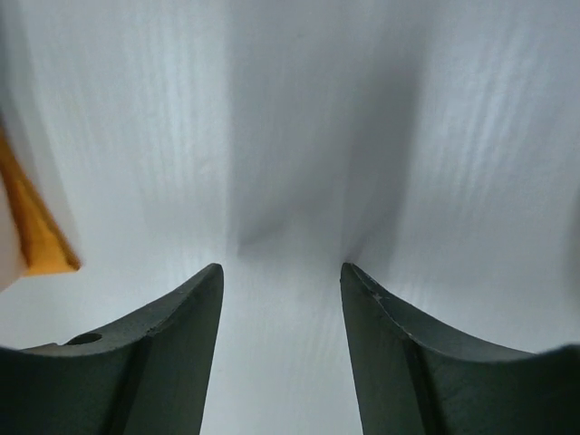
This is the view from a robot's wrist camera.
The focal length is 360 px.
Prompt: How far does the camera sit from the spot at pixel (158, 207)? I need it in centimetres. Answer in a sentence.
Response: Seen from the camera, the spot at pixel (158, 207) lies at a depth of 15.0 centimetres.

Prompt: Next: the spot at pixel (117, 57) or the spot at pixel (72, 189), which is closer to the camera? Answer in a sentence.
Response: The spot at pixel (117, 57) and the spot at pixel (72, 189) differ in depth, and the closer of them is the spot at pixel (117, 57).

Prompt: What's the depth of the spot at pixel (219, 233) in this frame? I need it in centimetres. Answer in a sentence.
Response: In this image, the depth of the spot at pixel (219, 233) is roughly 15.0 centimetres.

